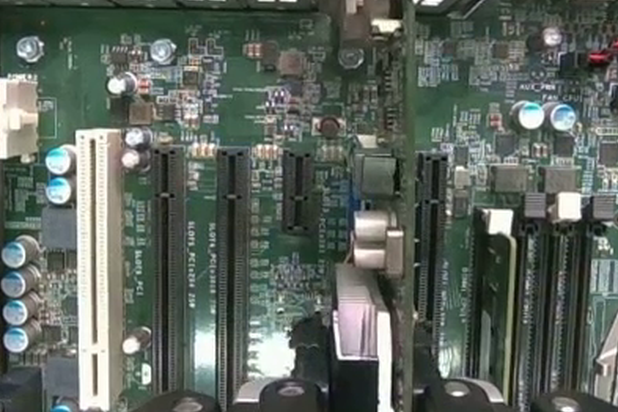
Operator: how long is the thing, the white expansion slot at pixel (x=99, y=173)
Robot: Approx. 8.5 cm
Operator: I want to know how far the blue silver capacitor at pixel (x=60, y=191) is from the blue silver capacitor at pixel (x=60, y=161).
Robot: Approx. 0.9 cm
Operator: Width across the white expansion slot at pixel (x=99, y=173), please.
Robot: Approx. 1.3 cm
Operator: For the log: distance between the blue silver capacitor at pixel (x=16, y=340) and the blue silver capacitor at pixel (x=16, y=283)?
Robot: Approx. 1.8 cm
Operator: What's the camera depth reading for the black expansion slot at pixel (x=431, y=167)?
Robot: Approx. 18.8 cm
